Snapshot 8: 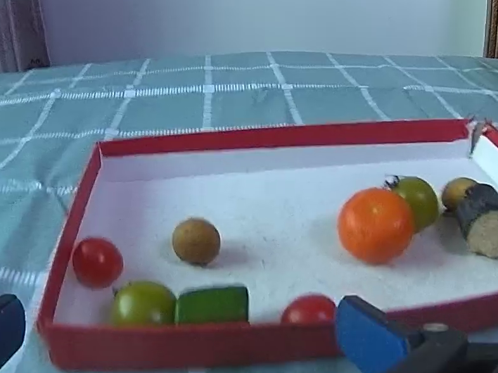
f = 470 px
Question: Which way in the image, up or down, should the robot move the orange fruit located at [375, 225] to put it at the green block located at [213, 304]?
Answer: Down.

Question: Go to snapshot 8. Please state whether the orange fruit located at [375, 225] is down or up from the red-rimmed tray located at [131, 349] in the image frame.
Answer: Up.

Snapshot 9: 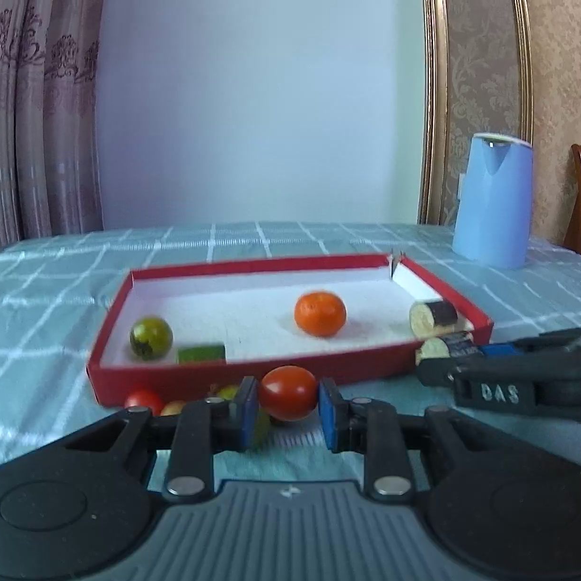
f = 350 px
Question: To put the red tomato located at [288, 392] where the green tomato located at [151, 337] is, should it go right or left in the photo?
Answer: Left.

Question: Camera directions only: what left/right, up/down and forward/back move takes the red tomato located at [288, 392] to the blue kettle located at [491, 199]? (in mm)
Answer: Right by 345 mm, up by 209 mm, forward by 374 mm.

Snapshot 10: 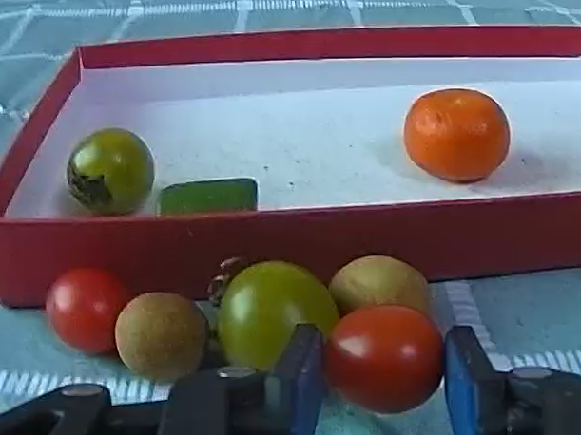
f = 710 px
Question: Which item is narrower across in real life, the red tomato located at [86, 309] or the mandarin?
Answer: The red tomato.

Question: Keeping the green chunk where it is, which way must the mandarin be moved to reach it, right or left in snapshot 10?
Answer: Left.

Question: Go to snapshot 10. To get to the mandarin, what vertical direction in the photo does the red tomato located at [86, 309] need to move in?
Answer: Up.

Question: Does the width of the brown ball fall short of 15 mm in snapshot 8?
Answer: Nope.

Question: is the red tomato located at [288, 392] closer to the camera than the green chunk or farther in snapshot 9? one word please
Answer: Closer.

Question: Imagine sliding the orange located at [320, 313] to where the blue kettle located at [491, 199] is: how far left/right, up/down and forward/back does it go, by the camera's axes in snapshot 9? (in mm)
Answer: Right by 319 mm, up by 183 mm, forward by 220 mm.

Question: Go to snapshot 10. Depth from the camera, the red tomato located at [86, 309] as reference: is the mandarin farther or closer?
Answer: Farther.

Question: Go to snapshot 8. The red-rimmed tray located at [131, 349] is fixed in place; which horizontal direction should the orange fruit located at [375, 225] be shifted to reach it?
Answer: Left.

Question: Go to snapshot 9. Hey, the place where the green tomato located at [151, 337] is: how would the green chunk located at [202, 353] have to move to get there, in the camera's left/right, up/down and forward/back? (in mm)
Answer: Left by 47 mm, up by 7 mm, forward by 29 mm.

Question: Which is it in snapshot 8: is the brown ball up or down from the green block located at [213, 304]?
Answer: Up.

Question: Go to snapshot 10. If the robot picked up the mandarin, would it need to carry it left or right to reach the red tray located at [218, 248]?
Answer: Left.

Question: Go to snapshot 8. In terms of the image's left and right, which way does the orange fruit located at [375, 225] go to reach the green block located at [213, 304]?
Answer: Left.

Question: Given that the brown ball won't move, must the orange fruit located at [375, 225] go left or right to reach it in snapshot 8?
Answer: Left.

